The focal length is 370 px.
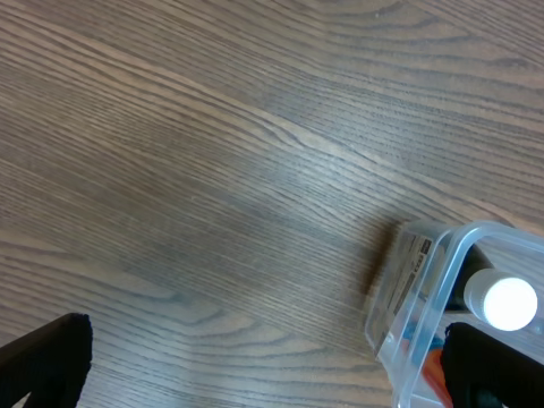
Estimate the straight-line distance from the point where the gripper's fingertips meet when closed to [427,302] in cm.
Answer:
16.2

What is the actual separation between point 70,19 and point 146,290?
0.711ft

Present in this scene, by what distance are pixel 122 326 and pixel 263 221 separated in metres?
0.143

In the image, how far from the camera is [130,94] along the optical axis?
0.282 metres

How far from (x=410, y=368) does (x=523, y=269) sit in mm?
172

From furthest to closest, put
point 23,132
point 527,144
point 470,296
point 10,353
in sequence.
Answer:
1. point 527,144
2. point 23,132
3. point 470,296
4. point 10,353

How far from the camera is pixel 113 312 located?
0.967ft

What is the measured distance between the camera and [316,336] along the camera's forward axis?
0.310 metres

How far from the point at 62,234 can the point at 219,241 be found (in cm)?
12.3

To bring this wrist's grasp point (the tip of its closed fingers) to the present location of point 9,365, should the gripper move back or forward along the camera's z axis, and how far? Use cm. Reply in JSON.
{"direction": "back", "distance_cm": 3.0}

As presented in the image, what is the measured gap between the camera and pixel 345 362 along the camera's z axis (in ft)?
1.029

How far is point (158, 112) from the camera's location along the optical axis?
11.21 inches

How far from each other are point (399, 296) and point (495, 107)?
0.180m

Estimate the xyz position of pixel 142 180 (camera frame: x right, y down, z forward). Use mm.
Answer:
(-102, -18, 288)

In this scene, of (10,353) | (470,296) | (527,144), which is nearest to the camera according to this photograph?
(10,353)

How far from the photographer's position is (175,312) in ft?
0.980

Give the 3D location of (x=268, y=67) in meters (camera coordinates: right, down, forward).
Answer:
(-0.003, -0.107, 0.289)

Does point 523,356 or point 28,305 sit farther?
point 28,305

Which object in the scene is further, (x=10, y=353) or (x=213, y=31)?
(x=213, y=31)

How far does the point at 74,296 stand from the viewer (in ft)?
0.956

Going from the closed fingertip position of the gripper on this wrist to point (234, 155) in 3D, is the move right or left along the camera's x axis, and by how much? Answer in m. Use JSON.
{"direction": "left", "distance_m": 0.028}

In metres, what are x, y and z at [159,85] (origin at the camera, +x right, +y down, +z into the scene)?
(-0.087, -0.092, 0.283)

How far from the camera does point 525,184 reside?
314 millimetres

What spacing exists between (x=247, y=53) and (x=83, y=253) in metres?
0.204

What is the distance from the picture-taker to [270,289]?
0.303 m

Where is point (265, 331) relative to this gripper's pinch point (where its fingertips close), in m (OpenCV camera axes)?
(-0.003, 0.072, 0.211)
